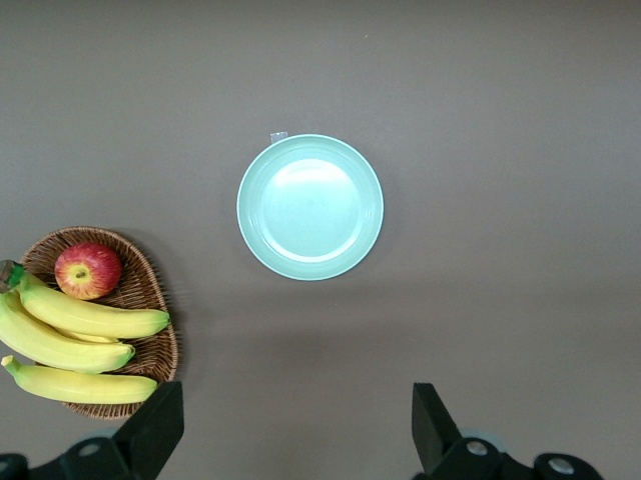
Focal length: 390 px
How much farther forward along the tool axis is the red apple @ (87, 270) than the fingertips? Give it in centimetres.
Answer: 33.4 cm
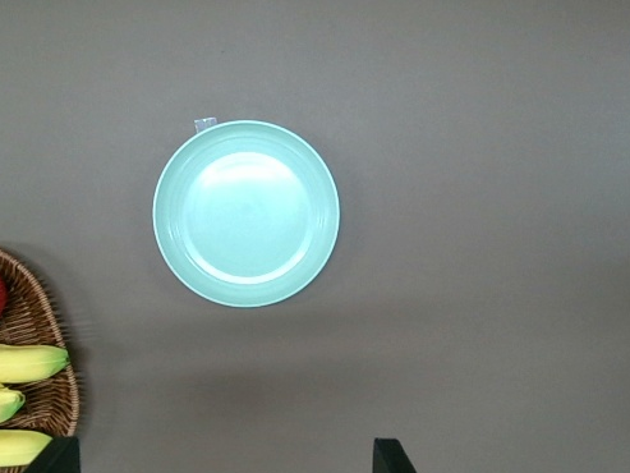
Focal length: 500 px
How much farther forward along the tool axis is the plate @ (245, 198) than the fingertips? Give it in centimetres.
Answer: 38.7 cm
